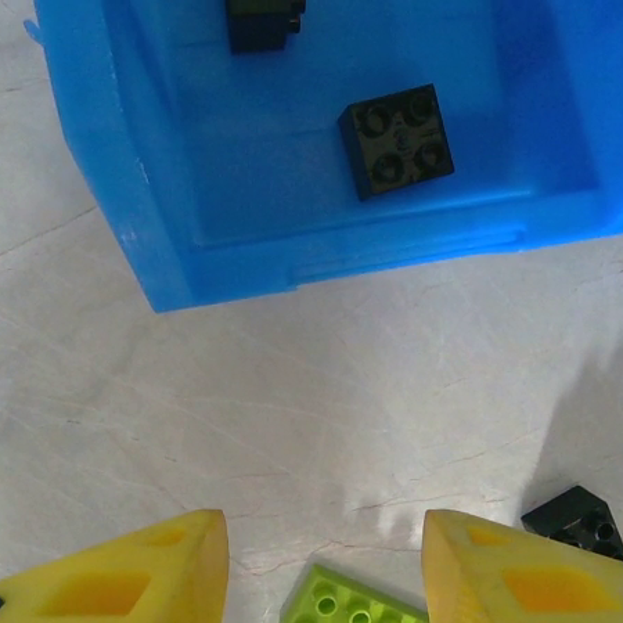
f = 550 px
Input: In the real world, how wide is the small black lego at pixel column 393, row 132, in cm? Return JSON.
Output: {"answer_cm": 3.5}
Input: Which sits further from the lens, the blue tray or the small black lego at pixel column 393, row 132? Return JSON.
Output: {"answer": "small black lego"}
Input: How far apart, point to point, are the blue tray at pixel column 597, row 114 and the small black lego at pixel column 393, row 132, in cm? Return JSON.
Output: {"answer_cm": 6.4}
